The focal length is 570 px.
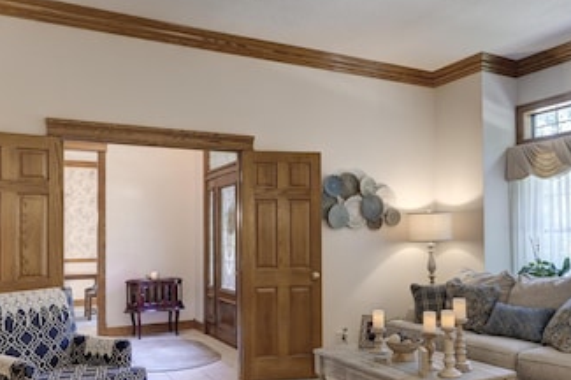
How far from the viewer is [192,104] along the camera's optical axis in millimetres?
5039

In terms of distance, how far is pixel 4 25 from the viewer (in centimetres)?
444

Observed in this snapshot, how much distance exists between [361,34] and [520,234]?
2.50 m

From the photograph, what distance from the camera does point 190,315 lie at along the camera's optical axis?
26.6 ft

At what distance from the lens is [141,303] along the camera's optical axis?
7.45m

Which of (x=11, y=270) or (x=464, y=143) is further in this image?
(x=464, y=143)

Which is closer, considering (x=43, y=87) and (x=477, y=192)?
(x=43, y=87)

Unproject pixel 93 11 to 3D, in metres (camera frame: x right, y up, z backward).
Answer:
(-1.48, 1.38, -4.69)

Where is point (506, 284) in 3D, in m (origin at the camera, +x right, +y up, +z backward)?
(1.94, -0.82, -4.80)

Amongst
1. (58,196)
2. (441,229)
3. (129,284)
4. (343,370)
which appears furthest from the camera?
(129,284)

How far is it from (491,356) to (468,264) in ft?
5.49

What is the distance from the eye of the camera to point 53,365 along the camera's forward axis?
3.90 meters

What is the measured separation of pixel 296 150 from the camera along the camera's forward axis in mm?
5431

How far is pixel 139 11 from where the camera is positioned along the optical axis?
4732 millimetres

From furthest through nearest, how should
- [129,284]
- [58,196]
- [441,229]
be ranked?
[129,284] > [441,229] > [58,196]

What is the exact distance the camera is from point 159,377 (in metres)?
5.30

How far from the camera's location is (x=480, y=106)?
18.3ft

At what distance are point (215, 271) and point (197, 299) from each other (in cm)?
89

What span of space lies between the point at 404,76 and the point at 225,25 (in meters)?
2.04

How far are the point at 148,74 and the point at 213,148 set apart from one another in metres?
0.81

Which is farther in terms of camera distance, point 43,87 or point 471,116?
point 471,116

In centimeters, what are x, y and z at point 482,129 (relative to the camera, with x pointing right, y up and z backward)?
(196, 59, -553)

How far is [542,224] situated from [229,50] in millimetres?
3344
